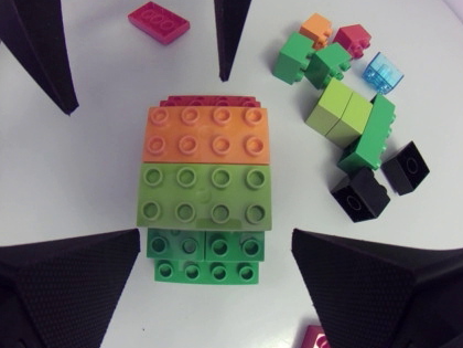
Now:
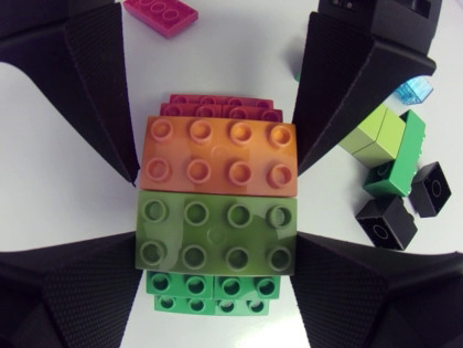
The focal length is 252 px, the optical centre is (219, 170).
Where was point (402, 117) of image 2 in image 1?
[372, 101]
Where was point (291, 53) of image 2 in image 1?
[270, 53]
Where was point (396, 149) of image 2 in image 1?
[362, 126]
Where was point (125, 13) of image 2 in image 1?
[129, 25]
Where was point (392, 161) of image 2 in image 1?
[360, 137]
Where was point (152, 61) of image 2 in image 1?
[151, 63]
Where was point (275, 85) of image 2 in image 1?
[256, 83]
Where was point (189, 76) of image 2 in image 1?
[181, 75]
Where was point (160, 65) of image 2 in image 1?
[157, 67]
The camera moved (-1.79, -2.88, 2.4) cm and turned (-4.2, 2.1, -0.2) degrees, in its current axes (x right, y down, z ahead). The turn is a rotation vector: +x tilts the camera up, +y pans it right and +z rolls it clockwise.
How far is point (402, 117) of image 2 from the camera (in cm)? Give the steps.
Match in image 1: (372, 101)
Lens distortion: too large to triangulate
Estimated depth ≈ 14.4 cm
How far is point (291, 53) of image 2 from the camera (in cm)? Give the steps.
Match in image 1: (270, 53)
Lens distortion: too large to triangulate
Estimated depth ≈ 17.7 cm
